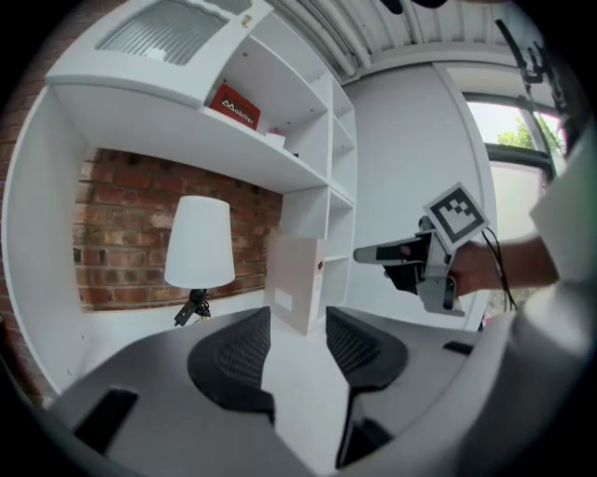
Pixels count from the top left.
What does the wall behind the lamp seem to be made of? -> Red-brown brick
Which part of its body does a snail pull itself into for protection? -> Its shell
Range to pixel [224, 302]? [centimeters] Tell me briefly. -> Roughly 43.8 centimetres from the viewpoint.
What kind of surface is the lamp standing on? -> It stands on a smooth white surface that is part of a shelving unit.
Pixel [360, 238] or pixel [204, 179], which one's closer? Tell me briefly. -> It looks like pixel [204, 179] is nearer.
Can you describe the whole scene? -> A gripper with dark, ridged fingers points towards a white shelving unit that holds a lamp with a white shade, an upright pale box-like object and a red item with white lettering. On the right, a hand is holding or wearing a second device with a black-and-white square marker on it. There is a window behind it, and pipes run along the ceiling.
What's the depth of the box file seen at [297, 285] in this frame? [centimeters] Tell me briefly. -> The box file seen at [297, 285] sits about 44.5 centimetres away.
